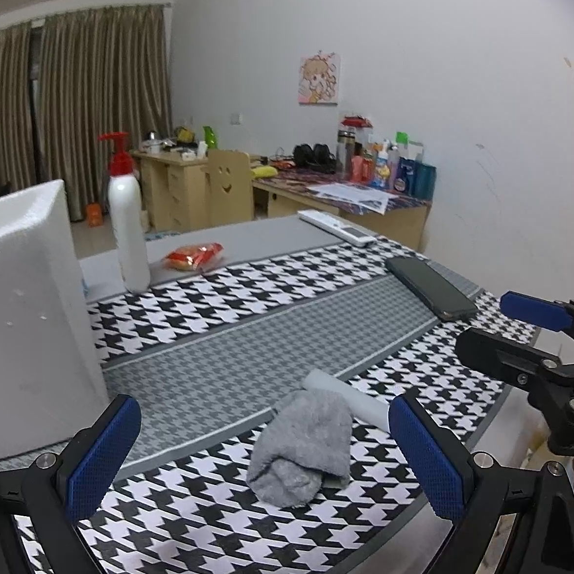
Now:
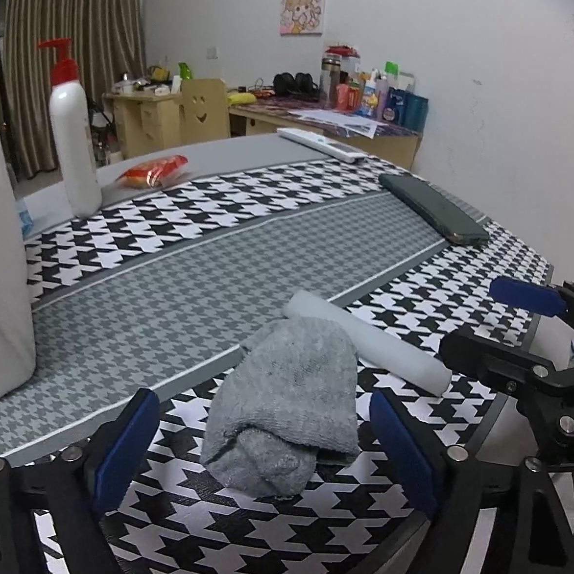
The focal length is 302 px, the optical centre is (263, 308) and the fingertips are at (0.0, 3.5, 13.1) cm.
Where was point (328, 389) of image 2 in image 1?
[331, 437]
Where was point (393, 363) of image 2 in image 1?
[379, 421]
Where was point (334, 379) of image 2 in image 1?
[335, 431]
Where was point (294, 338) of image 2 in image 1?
[309, 403]
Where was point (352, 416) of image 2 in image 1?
[346, 455]
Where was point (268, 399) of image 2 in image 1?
[291, 440]
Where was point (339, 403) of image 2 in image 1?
[338, 447]
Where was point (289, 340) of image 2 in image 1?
[305, 405]
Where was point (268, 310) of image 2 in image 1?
[290, 383]
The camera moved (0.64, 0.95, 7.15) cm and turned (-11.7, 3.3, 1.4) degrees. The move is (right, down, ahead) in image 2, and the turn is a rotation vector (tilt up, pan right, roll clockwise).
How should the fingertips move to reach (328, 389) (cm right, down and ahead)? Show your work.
In image 1: (331, 437)
Lens distortion: too large to triangulate
Depth by eye ≈ 13.0 cm
Right of the camera ≈ 2.9 cm
Down from the camera ≈ 3.6 cm
From the fingertips = (right, down, depth) - fingertips = (2.9, 3.6, 13.0) - (0.0, 3.5, 13.1) = (2.9, 0.1, -0.1) cm
Between the fingers? maybe
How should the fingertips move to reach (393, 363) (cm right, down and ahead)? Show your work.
In image 1: (379, 421)
Lens distortion: too large to triangulate
Depth by eye ≈ 15.6 cm
Right of the camera ≈ 7.2 cm
Down from the camera ≈ 3.1 cm
From the fingertips = (right, down, depth) - fingertips = (7.2, 3.1, 15.6) - (0.0, 3.5, 13.1) = (7.2, -0.4, 2.5) cm
Between the fingers? no
